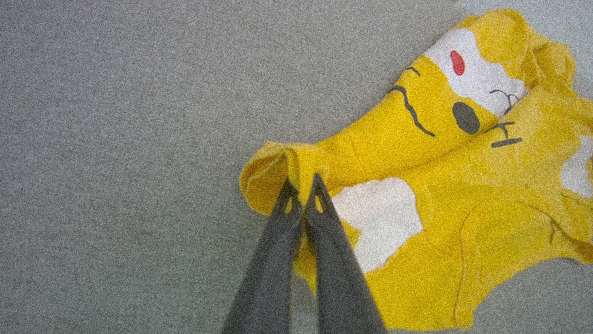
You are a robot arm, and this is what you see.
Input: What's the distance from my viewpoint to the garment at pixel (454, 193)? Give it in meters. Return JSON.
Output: {"answer_m": 0.182}
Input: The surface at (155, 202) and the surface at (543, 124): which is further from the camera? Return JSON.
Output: {"answer": "surface at (543, 124)"}
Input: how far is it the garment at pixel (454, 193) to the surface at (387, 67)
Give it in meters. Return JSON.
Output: {"answer_m": 0.117}
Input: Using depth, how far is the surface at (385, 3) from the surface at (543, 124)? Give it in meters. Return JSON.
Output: {"answer_m": 0.202}
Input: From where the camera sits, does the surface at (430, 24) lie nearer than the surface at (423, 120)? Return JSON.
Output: {"answer": false}
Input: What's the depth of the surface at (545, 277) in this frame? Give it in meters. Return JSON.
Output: {"answer_m": 0.199}
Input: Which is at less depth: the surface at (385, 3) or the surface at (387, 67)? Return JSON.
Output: {"answer": "surface at (387, 67)"}
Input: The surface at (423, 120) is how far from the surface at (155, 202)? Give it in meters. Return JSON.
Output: {"answer_m": 0.205}
